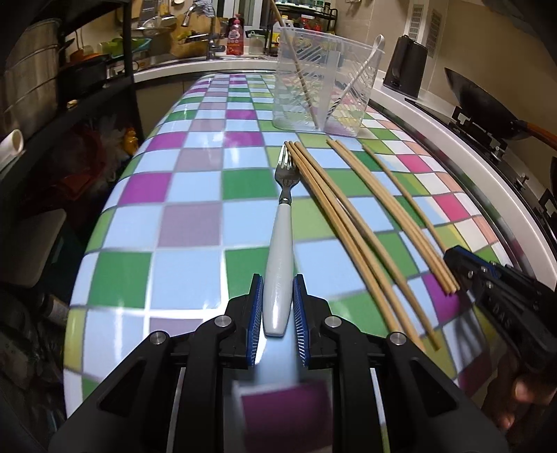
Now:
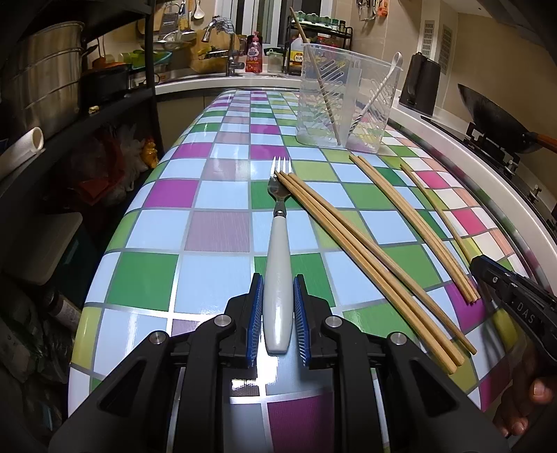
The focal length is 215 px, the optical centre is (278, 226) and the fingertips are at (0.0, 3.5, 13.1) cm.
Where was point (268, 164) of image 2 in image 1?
[243, 152]
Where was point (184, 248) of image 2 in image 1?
[157, 245]
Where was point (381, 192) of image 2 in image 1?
[358, 178]
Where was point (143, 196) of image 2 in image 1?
[119, 192]
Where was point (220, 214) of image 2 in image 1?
[192, 207]
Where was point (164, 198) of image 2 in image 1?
[138, 193]
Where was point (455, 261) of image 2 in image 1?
[434, 250]
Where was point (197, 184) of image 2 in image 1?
[170, 177]
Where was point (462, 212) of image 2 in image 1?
[444, 198]
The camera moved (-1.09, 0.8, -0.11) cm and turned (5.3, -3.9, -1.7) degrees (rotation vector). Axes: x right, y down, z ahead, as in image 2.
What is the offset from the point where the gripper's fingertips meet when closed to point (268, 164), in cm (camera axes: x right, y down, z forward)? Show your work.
Same point in image 1: (243, 152)
Lens distortion: small
Without the rotation = (243, 152) rotated by (-5.3, 3.9, 1.7) degrees = (260, 173)
Parallax in y = 173 - 164 = 9 px, too small to triangulate
Estimated depth ≈ 24.2 cm
Right of the camera ≈ -1.2 cm
Down from the camera ≈ -7.2 cm
From the fingertips = (right, down, depth) - fingertips = (-1.2, -7.2, 24.2) - (0.0, 3.5, 13.1) = (-1.2, -10.7, 11.1) cm
Is that point where the fingertips would close? no
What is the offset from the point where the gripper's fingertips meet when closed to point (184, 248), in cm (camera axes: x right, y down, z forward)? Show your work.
Same point in image 1: (157, 245)
Lens distortion: noticeable, but triangulation still works here
Without the rotation = (157, 245) rotated by (-5.3, 3.9, 1.7) degrees = (174, 261)
Parallax in y = 261 - 248 = 13 px
Pixels from centre = 261 - 226 = 35 px
Depth = (focal length × move down - pixels from centre × move ahead) / parallax = (215 × 0.8 - 35 × (-0.11)) / 13 = (172 - (-3.85)) / 13 = 175.85 / 13 = 13.5 cm
Right of the camera ≈ -6.4 cm
Down from the camera ≈ 1.5 cm
From the fingertips = (right, down, depth) - fingertips = (-6.4, 1.5, 13.5) - (0.0, 3.5, 13.1) = (-6.4, -2.0, 0.4) cm
Is that point where the fingertips would close? no
